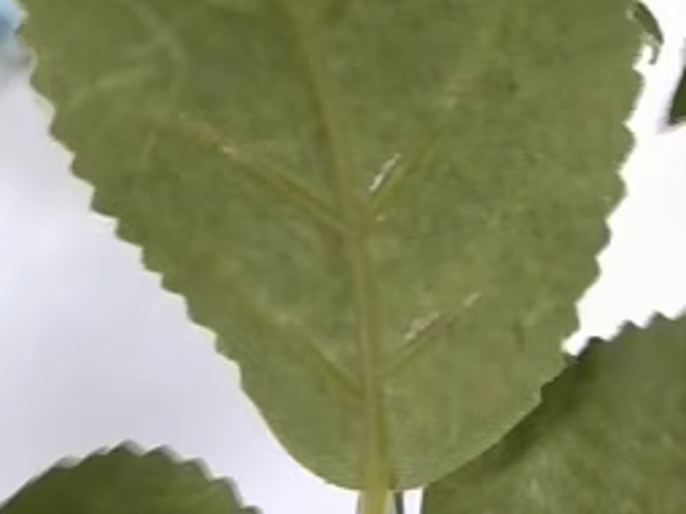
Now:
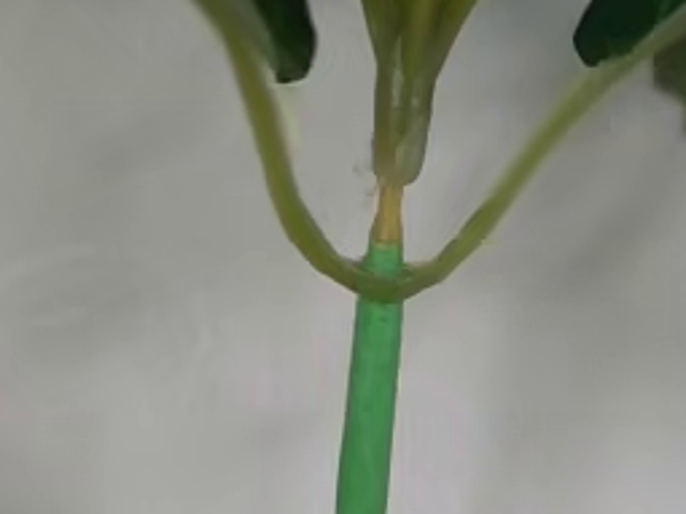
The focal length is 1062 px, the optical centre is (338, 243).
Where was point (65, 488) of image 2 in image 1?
out of view
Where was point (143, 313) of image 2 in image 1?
out of view
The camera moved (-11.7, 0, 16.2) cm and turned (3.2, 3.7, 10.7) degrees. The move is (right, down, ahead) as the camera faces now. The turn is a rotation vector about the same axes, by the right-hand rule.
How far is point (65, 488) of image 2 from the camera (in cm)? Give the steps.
In image 1: out of view, so can't triangulate
Estimated depth: about 12.2 cm
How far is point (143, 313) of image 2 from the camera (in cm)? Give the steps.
In image 1: out of view, so can't triangulate
Estimated depth: about 11.9 cm
